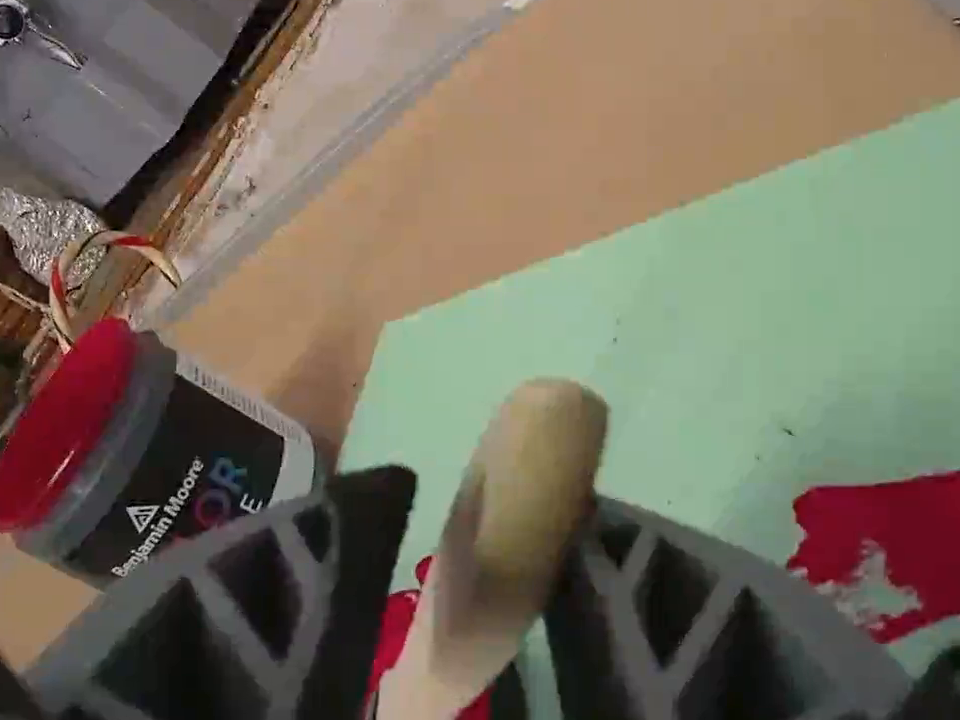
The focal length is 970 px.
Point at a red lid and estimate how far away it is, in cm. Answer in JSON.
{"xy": [72, 404], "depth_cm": 27.3}
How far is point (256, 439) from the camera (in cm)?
28.1
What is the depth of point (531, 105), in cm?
34.8
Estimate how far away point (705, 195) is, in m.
0.245
